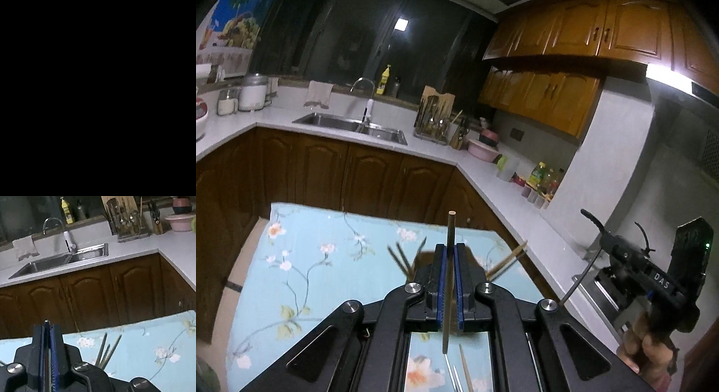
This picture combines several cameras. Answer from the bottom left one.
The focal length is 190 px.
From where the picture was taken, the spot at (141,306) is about 1.42 m away.
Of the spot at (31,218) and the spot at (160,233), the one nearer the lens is the spot at (160,233).
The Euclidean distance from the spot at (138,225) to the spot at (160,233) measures 0.20 m.
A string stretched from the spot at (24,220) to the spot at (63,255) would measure 0.66 m.
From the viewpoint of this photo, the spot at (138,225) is 1.53 m away.
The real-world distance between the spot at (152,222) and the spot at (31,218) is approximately 1.24 m.
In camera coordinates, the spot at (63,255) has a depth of 1.72 m.
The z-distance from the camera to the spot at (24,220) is 1.87 m.
